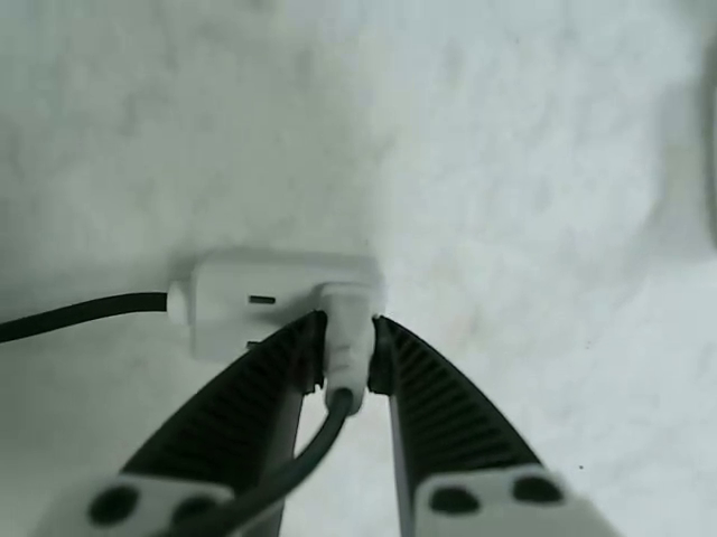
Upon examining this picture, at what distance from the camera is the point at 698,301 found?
0.141 metres

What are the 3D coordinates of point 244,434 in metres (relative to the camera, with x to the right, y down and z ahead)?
(-0.019, 0.031, 0.091)

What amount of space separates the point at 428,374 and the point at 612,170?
7.2cm

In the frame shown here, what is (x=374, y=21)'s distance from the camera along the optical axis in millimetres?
120

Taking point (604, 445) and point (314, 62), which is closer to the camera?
point (314, 62)

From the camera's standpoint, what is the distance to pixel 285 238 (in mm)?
137

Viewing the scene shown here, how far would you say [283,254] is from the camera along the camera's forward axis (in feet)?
0.453

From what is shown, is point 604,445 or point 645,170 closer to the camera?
point 645,170

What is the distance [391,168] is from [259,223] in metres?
0.038

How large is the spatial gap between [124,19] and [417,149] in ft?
0.250

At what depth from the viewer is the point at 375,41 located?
122 millimetres

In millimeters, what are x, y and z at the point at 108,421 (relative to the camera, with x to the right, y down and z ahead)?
(-73, 48, 154)

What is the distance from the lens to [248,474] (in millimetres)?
83

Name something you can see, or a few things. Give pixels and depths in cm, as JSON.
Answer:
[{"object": "white plug", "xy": [348, 336], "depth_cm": 12.1}]

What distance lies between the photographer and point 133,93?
0.126m

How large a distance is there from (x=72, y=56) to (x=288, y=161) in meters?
0.057

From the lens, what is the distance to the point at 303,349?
117 mm
